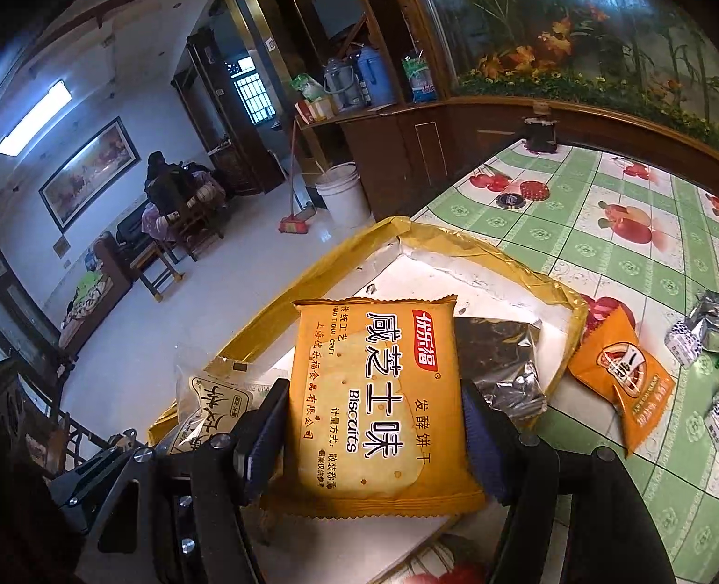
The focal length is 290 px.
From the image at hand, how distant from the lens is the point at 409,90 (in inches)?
46.07

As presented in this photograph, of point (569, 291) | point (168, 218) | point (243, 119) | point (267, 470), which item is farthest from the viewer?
point (243, 119)

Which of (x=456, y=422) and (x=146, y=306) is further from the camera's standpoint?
(x=146, y=306)

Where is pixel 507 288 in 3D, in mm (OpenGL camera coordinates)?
(109, 4, -193)

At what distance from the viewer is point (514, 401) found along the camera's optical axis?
0.392 ft

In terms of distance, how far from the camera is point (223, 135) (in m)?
3.564

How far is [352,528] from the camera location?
0.123m

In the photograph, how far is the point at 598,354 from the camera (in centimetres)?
12.5

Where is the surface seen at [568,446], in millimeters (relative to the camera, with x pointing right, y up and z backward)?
(120, -87, -115)

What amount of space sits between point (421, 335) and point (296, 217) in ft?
7.441

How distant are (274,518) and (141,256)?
3.072 metres

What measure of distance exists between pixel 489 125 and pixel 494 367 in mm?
1248

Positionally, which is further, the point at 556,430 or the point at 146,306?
the point at 146,306

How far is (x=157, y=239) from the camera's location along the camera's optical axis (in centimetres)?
245.1

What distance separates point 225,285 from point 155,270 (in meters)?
1.787

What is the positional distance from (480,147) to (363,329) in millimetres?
1327

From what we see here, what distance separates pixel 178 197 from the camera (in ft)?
7.757

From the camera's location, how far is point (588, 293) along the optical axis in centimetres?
17.9

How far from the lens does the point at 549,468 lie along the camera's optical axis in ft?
0.173

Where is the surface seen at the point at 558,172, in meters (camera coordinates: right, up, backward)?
(0.285, 0.180, -0.320)

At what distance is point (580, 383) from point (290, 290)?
0.730 feet

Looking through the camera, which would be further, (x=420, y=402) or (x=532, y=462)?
(x=420, y=402)

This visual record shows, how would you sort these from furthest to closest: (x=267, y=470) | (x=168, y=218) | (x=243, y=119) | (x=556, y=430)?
1. (x=243, y=119)
2. (x=168, y=218)
3. (x=556, y=430)
4. (x=267, y=470)
